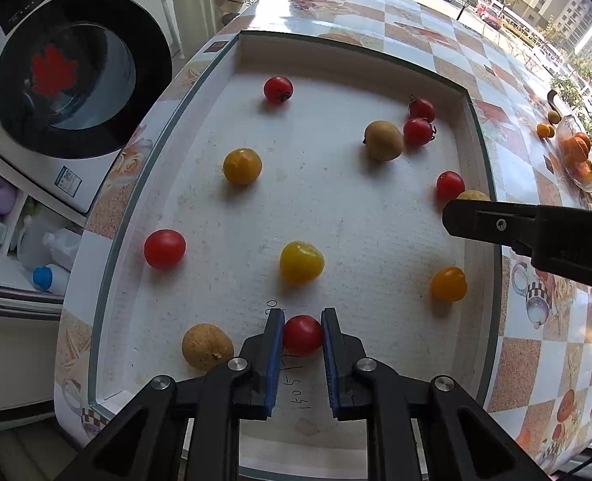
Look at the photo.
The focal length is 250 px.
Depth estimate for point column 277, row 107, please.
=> about 0.173 metres
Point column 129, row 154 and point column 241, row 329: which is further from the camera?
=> point column 129, row 154
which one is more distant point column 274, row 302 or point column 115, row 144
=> point column 115, row 144
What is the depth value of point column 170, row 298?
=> about 0.130 metres
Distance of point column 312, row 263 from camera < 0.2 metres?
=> yes
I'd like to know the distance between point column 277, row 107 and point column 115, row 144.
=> about 0.610 metres
